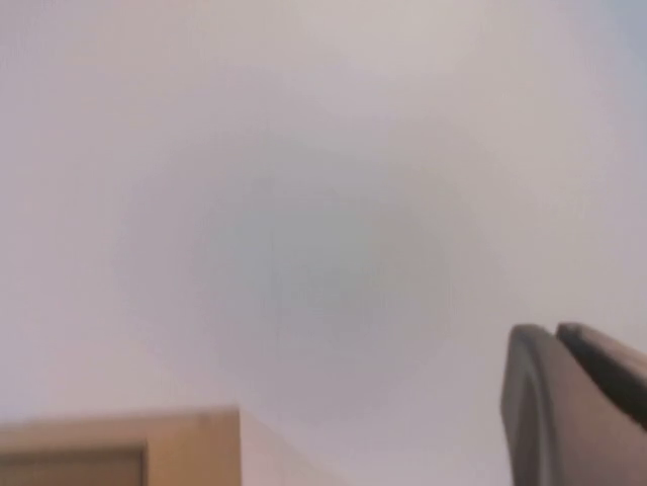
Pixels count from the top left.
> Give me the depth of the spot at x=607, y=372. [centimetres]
9.0 centimetres
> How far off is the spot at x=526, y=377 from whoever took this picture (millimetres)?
107 millimetres
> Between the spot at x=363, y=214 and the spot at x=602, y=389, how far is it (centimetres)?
51.5 centimetres
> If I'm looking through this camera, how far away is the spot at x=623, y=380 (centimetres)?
8.7 centimetres
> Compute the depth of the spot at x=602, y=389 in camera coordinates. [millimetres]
85 millimetres
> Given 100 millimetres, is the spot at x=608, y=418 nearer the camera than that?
yes
